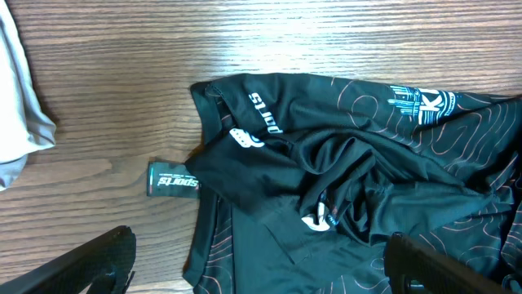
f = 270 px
Q: Relative to the TCP, is the small dark tag located at (171, 182) off to the right? Reply YES or NO.
A: NO
Q: Where does the cloth located at (341, 162) sit, left or right, with respect to the gripper?
A: right
Q: Looking down the gripper's axis, how far ahead of the tips is the cloth located at (341, 162), in millimeters?
A: 123
